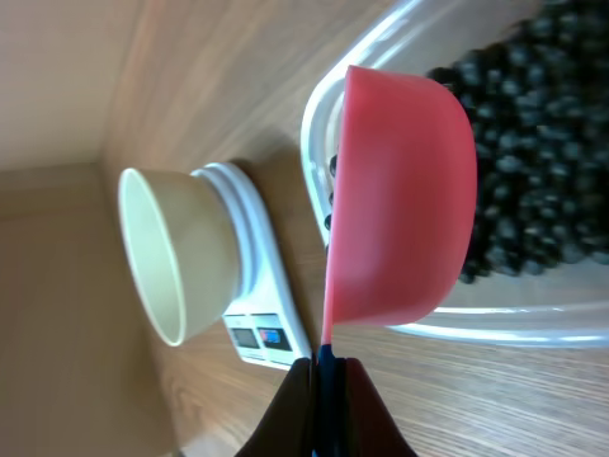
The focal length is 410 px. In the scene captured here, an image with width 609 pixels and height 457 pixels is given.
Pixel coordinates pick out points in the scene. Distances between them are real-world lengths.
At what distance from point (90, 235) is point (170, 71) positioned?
0.695 metres

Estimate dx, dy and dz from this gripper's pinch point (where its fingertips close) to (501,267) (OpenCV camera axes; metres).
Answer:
(0.076, -0.019, 0.071)

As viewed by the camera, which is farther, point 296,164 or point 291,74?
point 296,164

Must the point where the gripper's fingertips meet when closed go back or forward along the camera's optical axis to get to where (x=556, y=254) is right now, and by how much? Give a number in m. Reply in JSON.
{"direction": "forward", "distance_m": 0.055}

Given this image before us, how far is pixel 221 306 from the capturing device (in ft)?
1.214

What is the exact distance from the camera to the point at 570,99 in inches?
5.36

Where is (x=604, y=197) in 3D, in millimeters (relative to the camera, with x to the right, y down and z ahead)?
(103, -11, 134)

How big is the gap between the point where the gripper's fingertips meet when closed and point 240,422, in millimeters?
583

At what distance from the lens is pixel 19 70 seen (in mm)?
628

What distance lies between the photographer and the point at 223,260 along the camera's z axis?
351 millimetres

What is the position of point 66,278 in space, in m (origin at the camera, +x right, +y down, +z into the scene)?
(-0.574, 0.121, 1.028)

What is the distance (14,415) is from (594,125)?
117.2 cm

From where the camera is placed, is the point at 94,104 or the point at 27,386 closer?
the point at 94,104

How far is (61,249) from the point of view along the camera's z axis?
1.033 meters

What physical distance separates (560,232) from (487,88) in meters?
0.063

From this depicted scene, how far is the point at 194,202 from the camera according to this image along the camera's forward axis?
34.7 centimetres

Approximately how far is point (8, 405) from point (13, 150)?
21.74 inches

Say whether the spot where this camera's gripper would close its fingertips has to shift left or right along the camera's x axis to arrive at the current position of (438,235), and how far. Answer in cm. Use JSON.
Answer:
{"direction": "right", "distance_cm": 2.4}

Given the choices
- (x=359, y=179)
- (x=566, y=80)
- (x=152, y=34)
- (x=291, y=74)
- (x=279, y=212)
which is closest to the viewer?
(x=359, y=179)

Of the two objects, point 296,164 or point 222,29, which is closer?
point 296,164

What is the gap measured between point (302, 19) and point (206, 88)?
0.620 ft

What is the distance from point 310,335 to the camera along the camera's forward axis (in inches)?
15.10

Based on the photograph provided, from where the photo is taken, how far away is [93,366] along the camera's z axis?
1023 millimetres

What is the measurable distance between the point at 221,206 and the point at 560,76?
0.285m

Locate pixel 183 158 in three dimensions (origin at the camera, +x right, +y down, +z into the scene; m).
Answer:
(-0.159, -0.093, 0.553)

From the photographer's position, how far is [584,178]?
140mm

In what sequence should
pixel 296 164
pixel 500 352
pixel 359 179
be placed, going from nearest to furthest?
pixel 359 179
pixel 500 352
pixel 296 164
